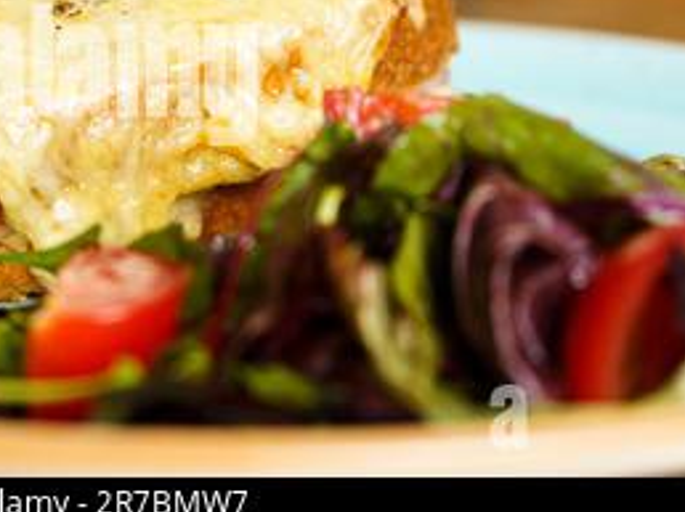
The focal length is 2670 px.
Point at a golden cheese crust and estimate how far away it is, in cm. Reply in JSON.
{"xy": [88, 59], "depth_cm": 46.7}
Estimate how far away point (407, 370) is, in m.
0.370
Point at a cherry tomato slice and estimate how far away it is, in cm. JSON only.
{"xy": [107, 314], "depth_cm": 38.6}
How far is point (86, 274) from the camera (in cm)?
40.1
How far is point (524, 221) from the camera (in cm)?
38.3
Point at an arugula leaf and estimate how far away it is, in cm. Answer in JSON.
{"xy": [511, 149], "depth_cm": 39.8}
